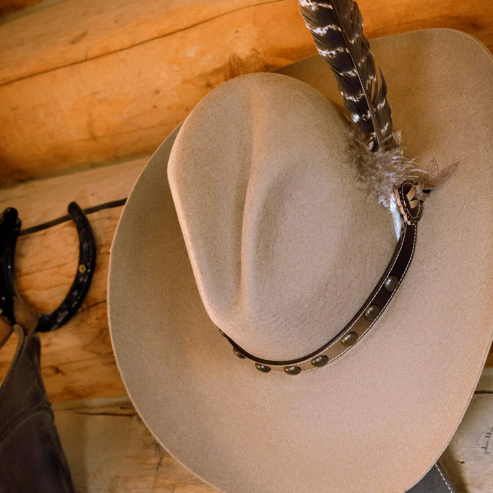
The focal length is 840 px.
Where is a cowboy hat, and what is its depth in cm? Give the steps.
Location: (310, 273)
Edges: (214, 485), (444, 29)
Size in the image = √((444 - 214)² + (485 - 29)²) = 511 px
Real size ≈ 34.8 cm
Distance from the camera = focal length × real size / size in the image = 840 × 34.8 / 511 = 57.2 cm
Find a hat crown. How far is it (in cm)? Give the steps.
Location: (274, 215)
Edges: (243, 76), (307, 353)
Size in the image = √((307 - 243)² + (353 - 76)²) = 284 px
Real size ≈ 18.4 cm
Distance from the camera = focal length × real size / size in the image = 840 × 18.4 / 284 = 54.4 cm
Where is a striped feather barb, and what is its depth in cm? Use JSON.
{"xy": [341, 47], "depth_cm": 54.8}
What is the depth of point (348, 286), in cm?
55.2
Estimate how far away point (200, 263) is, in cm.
54.0
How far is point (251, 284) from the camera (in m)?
0.531
